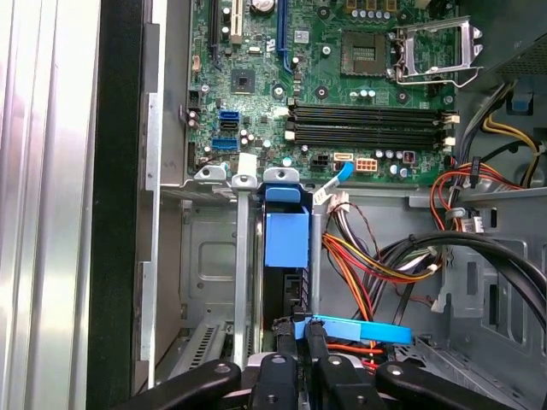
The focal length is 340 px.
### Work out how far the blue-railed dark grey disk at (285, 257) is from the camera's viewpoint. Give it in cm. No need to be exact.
From the lens, the blue-railed dark grey disk at (285, 257) is about 17 cm away.

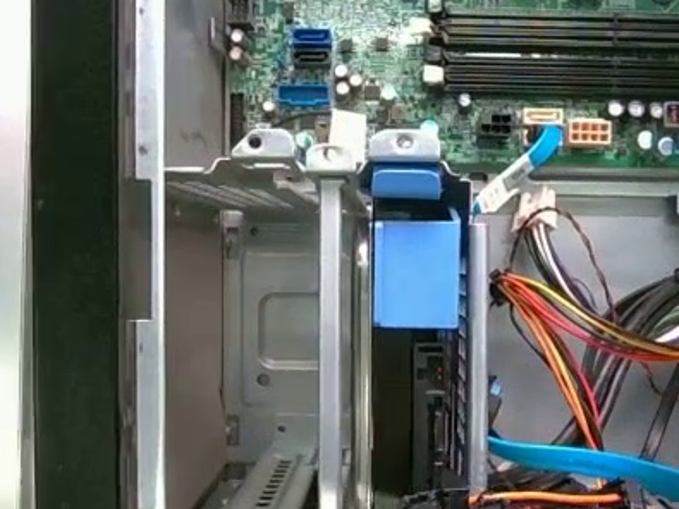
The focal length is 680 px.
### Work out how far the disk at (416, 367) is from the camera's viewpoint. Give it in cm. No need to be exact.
From the lens, the disk at (416, 367) is about 17 cm away.

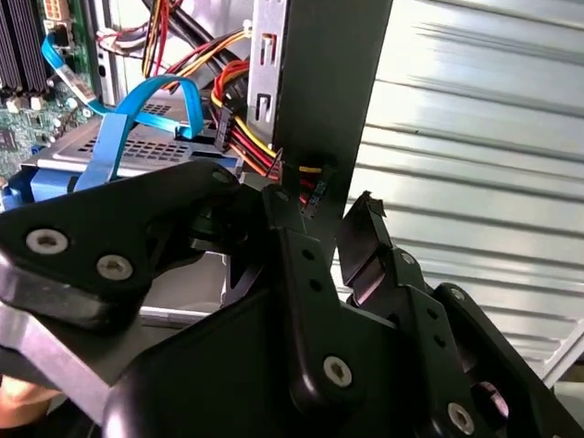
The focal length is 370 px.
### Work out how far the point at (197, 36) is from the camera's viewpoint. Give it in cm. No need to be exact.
From the lens, the point at (197, 36) is about 24 cm away.

